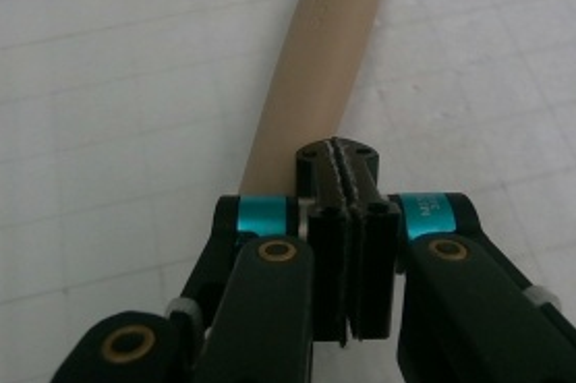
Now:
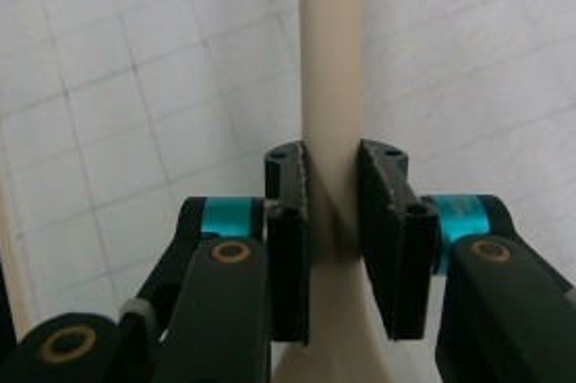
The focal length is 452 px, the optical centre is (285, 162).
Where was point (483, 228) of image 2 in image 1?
on the gripper
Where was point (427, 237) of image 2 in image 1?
on the gripper
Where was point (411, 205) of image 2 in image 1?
on the gripper
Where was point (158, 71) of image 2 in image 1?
out of view
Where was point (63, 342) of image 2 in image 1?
on the gripper
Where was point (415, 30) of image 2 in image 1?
hidden
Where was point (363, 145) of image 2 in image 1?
on the gripper
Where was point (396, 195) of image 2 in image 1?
on the gripper
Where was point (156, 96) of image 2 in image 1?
out of view
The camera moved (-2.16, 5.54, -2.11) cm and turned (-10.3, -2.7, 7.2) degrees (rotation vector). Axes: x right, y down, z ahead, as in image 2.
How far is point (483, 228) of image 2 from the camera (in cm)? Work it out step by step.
In image 1: it moves with the camera, so can't triangulate
Depth ≈ 7.6 cm
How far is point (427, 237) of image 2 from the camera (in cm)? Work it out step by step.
In image 1: it moves with the camera, so can't triangulate
Depth ≈ 7.3 cm
